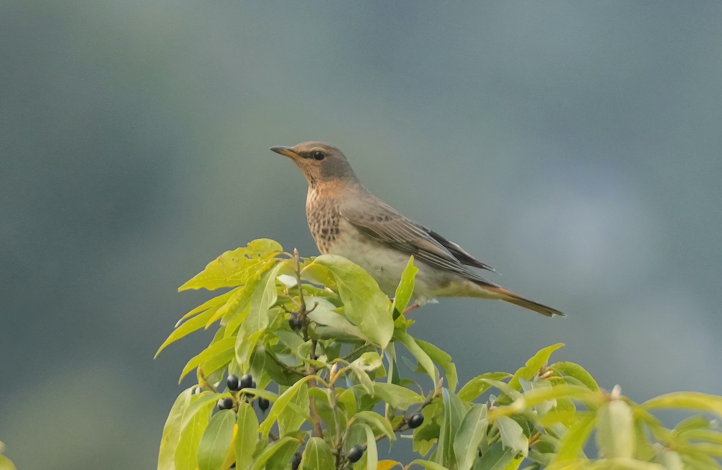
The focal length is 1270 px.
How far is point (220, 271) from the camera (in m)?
0.60
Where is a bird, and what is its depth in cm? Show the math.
Pixel: (387, 234)
Endpoints: (271, 148), (563, 314)
Apparent span = √((563 − 271)² + (314 − 148)²) = 336 px
Real span ≈ 23.0 cm
Depth = focal length × real span / apparent span = 1270 × 23.0 / 336 = 86.9 cm
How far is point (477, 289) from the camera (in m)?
0.87
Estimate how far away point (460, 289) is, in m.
0.87
